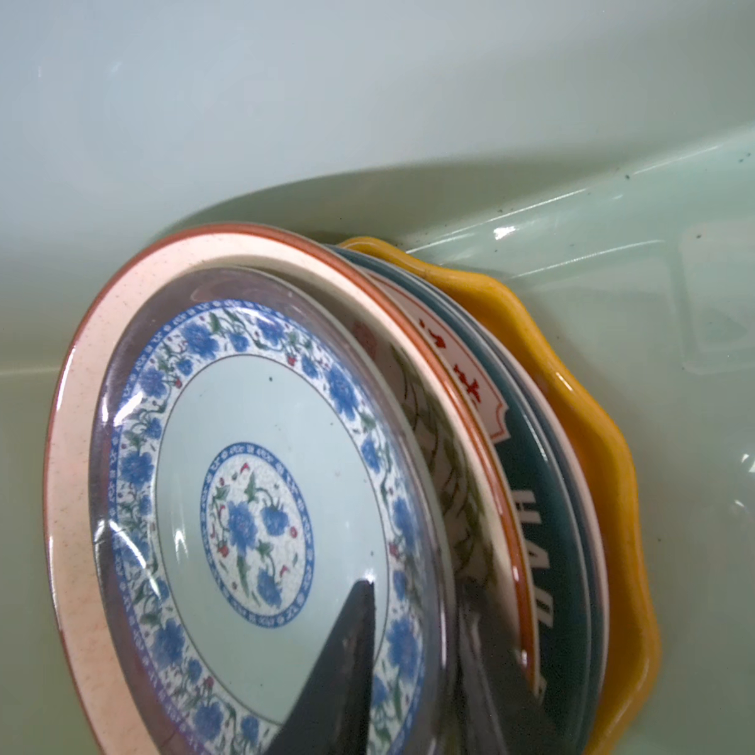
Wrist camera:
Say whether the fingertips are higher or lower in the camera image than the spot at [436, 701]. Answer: higher
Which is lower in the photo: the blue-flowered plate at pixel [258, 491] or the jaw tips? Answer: the jaw tips
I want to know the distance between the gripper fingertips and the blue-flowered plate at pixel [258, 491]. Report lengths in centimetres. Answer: 6cm
